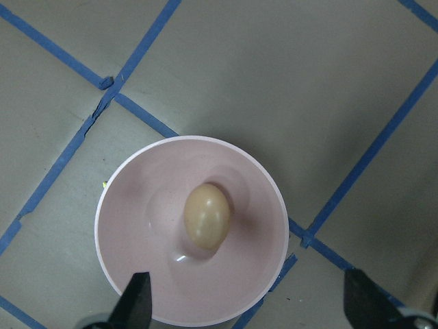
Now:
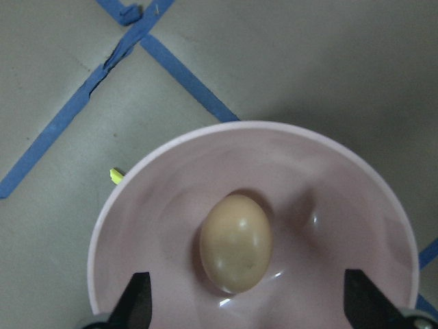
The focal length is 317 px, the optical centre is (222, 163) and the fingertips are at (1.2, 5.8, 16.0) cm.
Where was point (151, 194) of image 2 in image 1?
[132, 191]
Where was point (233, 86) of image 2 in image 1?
[177, 118]
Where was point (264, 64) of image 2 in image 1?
[194, 102]
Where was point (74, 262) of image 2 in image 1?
[82, 251]
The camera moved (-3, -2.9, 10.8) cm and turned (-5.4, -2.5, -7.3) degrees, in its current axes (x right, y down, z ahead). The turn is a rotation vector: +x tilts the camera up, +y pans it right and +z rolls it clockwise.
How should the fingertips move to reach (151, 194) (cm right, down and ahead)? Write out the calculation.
In image 1: (132, 191)
Lens distortion: small
With the camera's turn undone = (132, 191) rotated by (5.4, 2.5, 7.3) degrees = (146, 150)
Shift in y = 150 - 194 = -44 px
Pixels from centre = 150 - 163 = -13 px
Depth = (focal length · move down - pixels from centre · move ahead) / shift = (317 · (-2.9) - (-13) · 10.8) / (-44) = (-919.3 - (-140.4)) / (-44) = -778.9 / (-44) = 17.7 cm
Right of the camera = (x - centre x) · depth / focal length = (151 - 222) · 17.7 / 317 = -4.0 cm
Down from the camera = (y - centre y) · depth / focal length = (194 - 163) · 17.7 / 317 = 1.7 cm
From the fingertips = (right, down, depth) - fingertips = (-4.0, 1.7, 17.7) - (1.2, 5.8, 16.0) = (-5.2, -4.1, 1.7) cm
Between the fingers? no
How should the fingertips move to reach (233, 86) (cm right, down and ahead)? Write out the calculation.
In image 1: (177, 118)
Lens distortion: small
With the camera's turn undone = (177, 118) rotated by (5.4, 2.5, 7.3) degrees = (198, 83)
Shift in x = 198 - 233 = -35 px
Pixels from centre = 198 - 222 = -24 px
Depth = (focal length · move right - pixels from centre · move ahead) / shift = (317 · (-3) - (-24) · 10.8) / (-35) = (-951 - (-259.2)) / (-35) = -691.8 / (-35) = 19.8 cm
Right of the camera = (x - centre x) · depth / focal length = (233 - 222) · 19.8 / 317 = 0.7 cm
Down from the camera = (y - centre y) · depth / focal length = (86 - 163) · 19.8 / 317 = -4.8 cm
From the fingertips = (right, down, depth) - fingertips = (0.7, -4.8, 19.8) - (1.2, 5.8, 16.0) = (-0.5, -10.6, 3.8) cm
Between the fingers? no
